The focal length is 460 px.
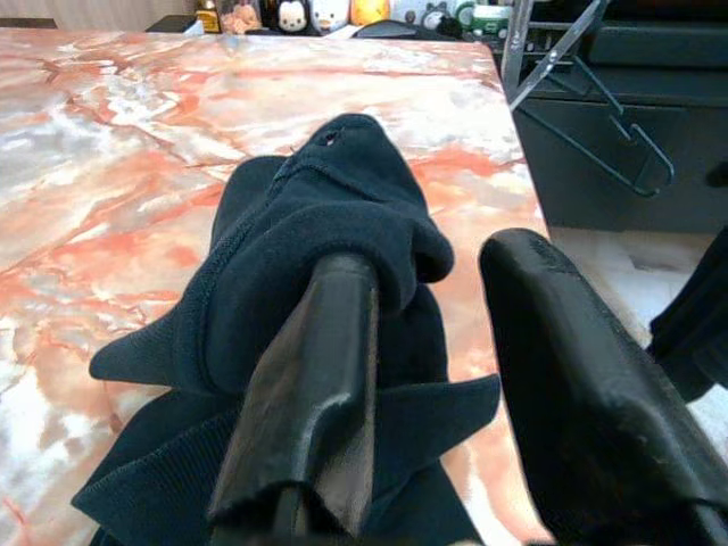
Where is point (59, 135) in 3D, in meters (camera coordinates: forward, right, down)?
(0.409, -0.273, -0.120)

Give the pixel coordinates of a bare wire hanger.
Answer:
(614,126)

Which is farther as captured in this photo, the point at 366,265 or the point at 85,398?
the point at 85,398

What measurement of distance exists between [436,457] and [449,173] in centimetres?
23.9

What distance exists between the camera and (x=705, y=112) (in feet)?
2.752

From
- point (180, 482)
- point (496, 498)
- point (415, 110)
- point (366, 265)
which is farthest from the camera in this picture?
point (415, 110)

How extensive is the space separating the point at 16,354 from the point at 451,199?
271 millimetres

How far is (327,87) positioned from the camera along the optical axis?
1.610ft

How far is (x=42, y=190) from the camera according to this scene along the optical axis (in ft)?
1.117

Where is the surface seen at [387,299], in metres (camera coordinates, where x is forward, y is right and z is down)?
(0.098, 0.005, 0.006)

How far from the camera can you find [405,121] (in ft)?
1.404

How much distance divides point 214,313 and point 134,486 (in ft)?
0.231

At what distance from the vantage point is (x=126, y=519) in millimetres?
144

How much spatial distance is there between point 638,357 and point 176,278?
0.251 metres

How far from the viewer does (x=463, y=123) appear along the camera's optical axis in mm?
424

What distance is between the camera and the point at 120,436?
189 mm

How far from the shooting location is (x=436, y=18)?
1072mm

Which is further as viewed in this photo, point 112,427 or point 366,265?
point 112,427
